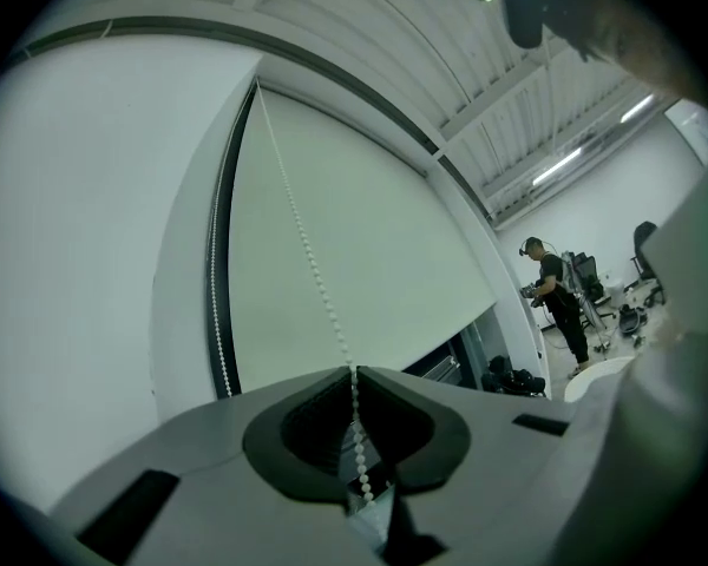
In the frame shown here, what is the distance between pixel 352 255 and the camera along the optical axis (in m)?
0.38

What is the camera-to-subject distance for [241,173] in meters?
0.29

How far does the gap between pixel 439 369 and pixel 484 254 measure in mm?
948

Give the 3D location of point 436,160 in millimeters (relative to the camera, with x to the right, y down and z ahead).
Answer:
(688, -1013, 1229)

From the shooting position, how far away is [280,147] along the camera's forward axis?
15.39 inches

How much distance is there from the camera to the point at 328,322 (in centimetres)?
28.1

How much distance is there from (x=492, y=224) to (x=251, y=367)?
3788mm

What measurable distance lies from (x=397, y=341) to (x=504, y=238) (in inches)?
143.09

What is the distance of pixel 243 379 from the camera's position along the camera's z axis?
0.586 feet

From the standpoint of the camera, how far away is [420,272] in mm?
530

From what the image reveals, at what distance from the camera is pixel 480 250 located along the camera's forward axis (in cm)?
107.8

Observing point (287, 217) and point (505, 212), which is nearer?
point (287, 217)

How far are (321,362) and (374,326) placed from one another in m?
0.13

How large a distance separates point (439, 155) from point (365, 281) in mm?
1569

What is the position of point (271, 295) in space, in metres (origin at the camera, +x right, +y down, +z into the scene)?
(-0.119, 0.018, 0.243)

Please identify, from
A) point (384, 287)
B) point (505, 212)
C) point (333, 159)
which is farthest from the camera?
point (505, 212)

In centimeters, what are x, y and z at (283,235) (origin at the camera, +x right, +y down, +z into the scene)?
(-12.4, -8.5, 29.6)

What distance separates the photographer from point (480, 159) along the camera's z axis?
151.9cm

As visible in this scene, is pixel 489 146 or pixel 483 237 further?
pixel 489 146

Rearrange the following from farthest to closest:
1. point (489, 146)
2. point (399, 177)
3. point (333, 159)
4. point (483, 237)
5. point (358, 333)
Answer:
point (489, 146) > point (483, 237) > point (399, 177) > point (333, 159) > point (358, 333)

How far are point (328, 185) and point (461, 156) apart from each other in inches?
72.59

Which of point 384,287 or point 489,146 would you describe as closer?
point 384,287

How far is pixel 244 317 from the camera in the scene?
20.9 cm
